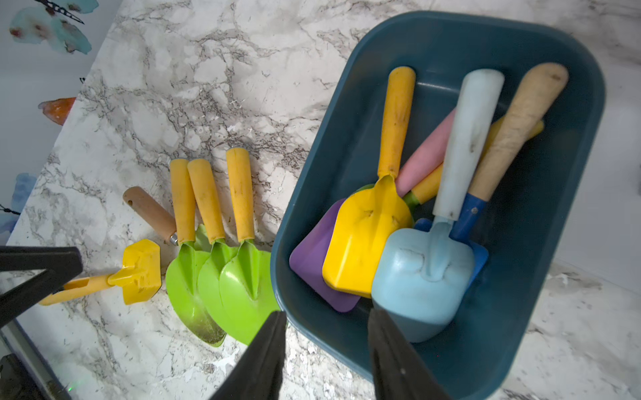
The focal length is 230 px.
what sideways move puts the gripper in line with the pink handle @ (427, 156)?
Should be 86 millimeters to the right.
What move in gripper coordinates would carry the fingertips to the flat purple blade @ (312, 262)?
The fingertips will meet the flat purple blade @ (312, 262) after a gripper-frame move of 9 millimeters to the left, 47 millimeters down and 91 millimeters forward.
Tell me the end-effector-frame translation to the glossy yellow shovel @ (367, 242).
Using the gripper's own axes, the move from the fingertips to the glossy yellow shovel @ (367, 242) is 37 millimeters to the right, 25 millimeters down and 89 millimeters forward.
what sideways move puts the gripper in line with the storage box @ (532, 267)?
Should be 123 millimeters to the right.
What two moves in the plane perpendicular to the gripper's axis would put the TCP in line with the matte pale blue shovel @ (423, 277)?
It's 76 millimeters to the right and 38 millimeters down in the gripper's frame.
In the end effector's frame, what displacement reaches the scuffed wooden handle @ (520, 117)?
In the end effector's own frame, reaching the scuffed wooden handle @ (520, 117) takes a move of 132 millimeters to the right, 66 millimeters up and 96 millimeters forward.
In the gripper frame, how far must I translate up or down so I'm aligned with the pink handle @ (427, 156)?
The gripper's vertical error to the pink handle @ (427, 156), expressed in its own frame, is 34 millimeters up.
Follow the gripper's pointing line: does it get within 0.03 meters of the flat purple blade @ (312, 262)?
no
